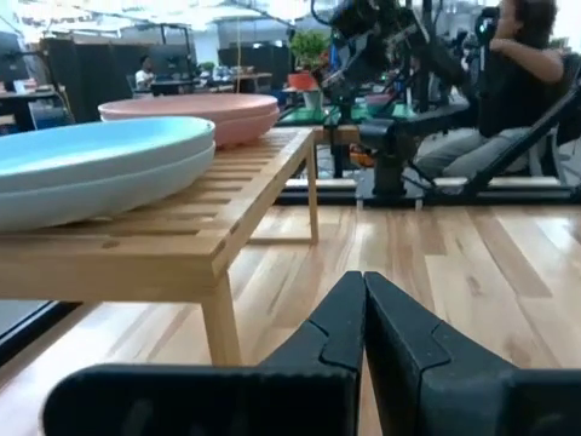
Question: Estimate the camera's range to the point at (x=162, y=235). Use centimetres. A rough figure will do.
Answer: Approx. 22 cm

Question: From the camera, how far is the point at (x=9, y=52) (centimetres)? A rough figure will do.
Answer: Approx. 369 cm

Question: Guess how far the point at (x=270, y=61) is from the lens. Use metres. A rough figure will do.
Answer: Approx. 4.52 m

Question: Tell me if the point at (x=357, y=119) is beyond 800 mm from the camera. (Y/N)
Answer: Y

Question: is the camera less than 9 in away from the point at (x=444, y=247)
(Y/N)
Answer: N

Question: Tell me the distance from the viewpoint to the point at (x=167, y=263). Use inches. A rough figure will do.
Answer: Approx. 8 in

